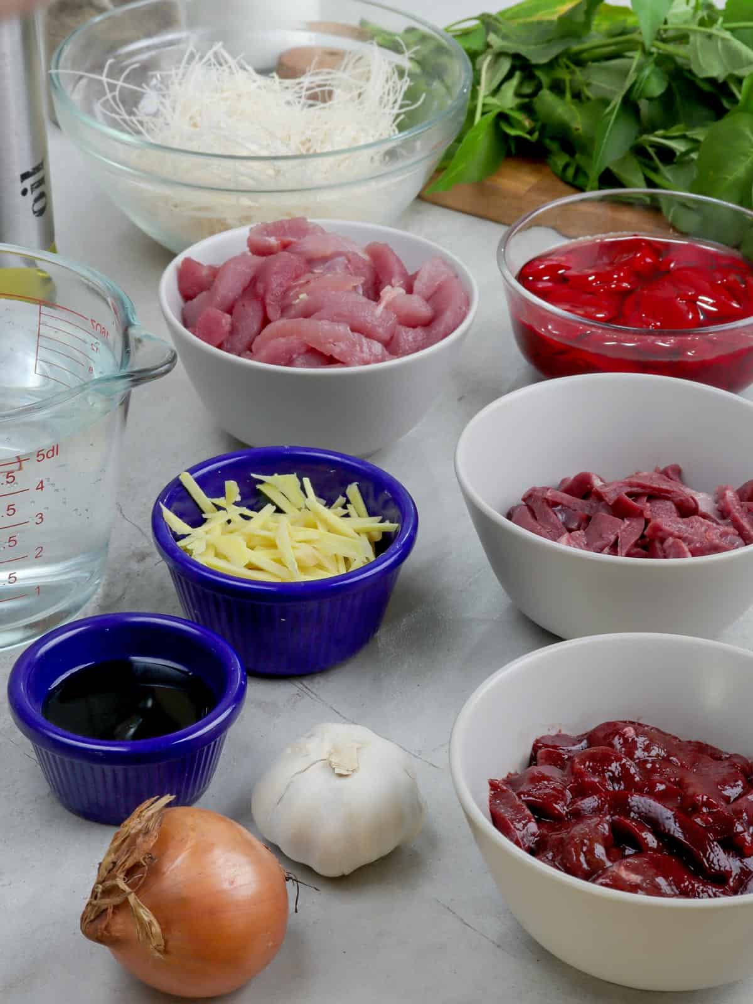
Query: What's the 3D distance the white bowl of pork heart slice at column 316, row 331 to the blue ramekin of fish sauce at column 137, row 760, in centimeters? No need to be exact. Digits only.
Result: 21
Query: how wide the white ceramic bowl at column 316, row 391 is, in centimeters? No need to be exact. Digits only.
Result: 11
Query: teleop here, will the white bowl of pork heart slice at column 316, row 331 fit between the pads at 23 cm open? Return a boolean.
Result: True
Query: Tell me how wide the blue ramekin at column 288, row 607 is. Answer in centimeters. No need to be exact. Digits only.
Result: 9
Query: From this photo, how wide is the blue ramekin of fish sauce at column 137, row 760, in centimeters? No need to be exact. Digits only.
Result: 7
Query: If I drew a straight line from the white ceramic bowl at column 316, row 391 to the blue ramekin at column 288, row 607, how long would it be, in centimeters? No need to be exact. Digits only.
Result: 12
